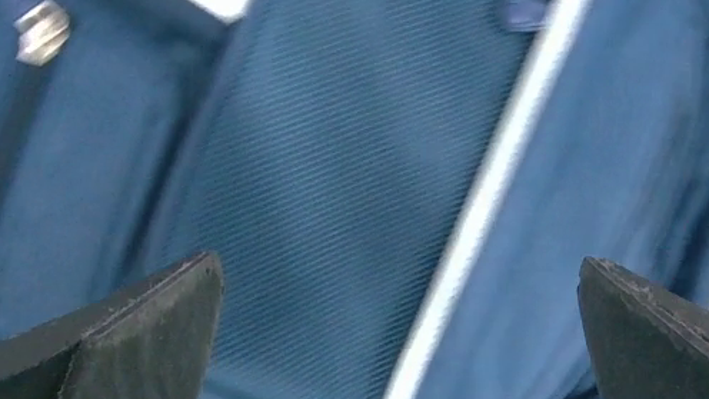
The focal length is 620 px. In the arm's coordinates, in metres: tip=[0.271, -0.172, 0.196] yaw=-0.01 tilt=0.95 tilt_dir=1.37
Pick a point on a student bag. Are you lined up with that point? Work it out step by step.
Student bag: pixel (373, 203)
Going straight down, the gripper lands at: (340, 252)
Offset right in the image ≈ 0.012 m
Offset up in the image ≈ 0.018 m
Image right, in the arm's axes = (cos(yaw), sin(yaw)) = (cos(-0.01), sin(-0.01)) = (1.000, -0.010)
Image up, in the arm's axes = (-sin(yaw), cos(yaw)) = (0.010, 1.000)
Move = offset right · image right + offset up · image up = 0.012 · (1.000, -0.010) + 0.018 · (0.010, 1.000) = (0.012, 0.018) m
Goal = tip + move = (0.271, -0.172) + (0.012, 0.018) = (0.283, -0.154) m
Length of the move = √(0.012² + 0.018²) = 0.022 m
Lined up (within 0.02 m)? 0.022 ≥ 0.02, so no
